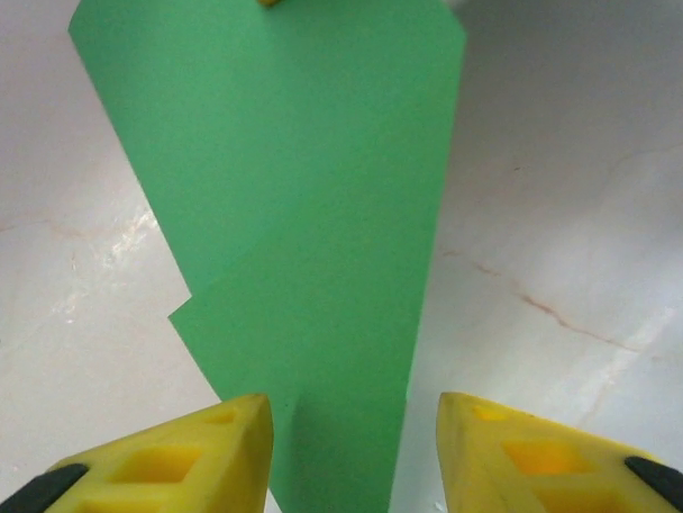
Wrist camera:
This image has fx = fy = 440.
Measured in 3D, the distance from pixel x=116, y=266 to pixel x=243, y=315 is 5 cm.
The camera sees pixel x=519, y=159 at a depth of 12 cm.
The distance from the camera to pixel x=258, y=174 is 13 cm.
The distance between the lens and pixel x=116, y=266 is 14 cm.
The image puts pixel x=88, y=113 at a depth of 14 cm.
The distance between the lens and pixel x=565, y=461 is 7 cm.
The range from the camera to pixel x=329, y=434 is 12 cm.
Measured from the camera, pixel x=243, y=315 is 13 cm away.
